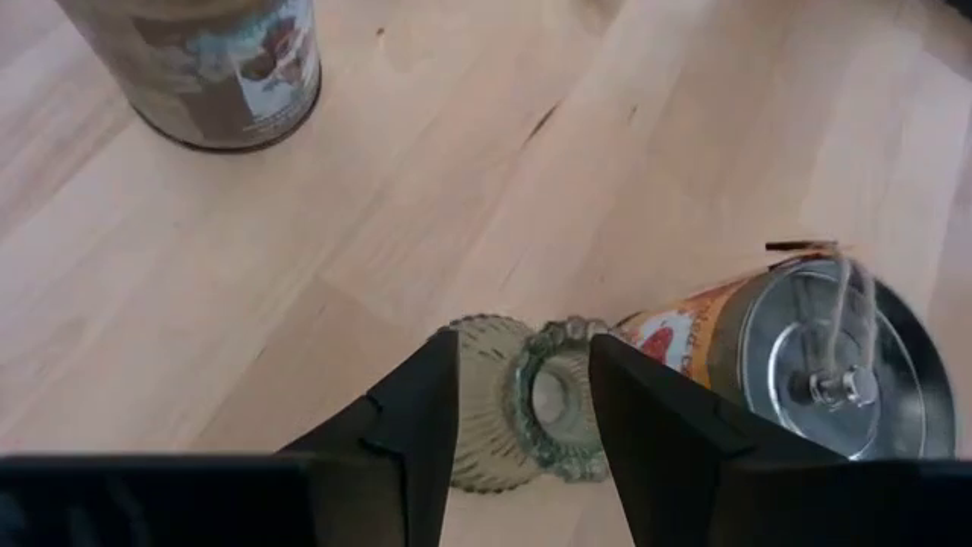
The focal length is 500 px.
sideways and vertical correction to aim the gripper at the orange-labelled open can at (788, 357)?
Right: 7 cm, down: 1 cm.
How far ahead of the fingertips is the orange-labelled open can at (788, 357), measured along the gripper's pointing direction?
2 cm.
